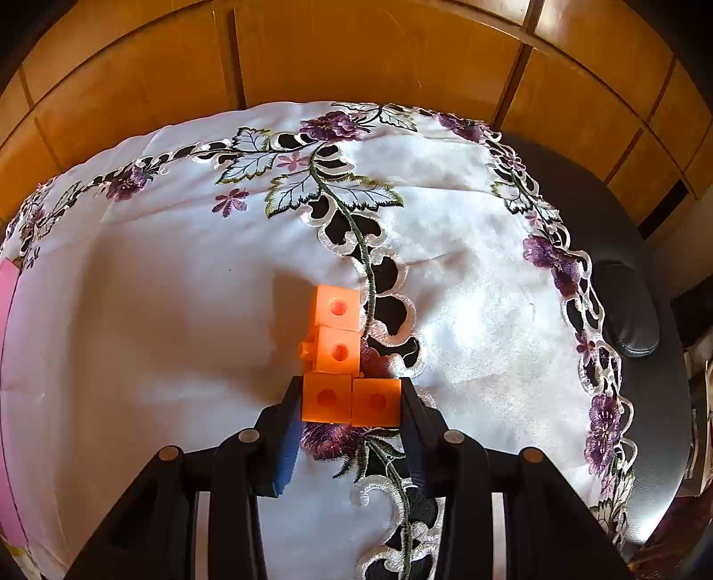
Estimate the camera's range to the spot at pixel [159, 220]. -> Close to 16.2 cm.
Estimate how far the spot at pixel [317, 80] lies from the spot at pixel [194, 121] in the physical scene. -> Best guess: 16.3 cm.
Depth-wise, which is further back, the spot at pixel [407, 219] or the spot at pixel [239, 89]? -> The spot at pixel [239, 89] is further away.
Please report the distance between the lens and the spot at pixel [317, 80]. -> 25.8 cm from the camera.
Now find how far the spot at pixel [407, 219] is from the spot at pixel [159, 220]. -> I'd say 18.3 cm.
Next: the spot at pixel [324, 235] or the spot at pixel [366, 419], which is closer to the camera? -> The spot at pixel [366, 419], I think.
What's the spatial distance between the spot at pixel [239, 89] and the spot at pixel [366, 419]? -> It's about 39.9 cm.
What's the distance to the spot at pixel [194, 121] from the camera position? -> About 22.9 cm from the camera.
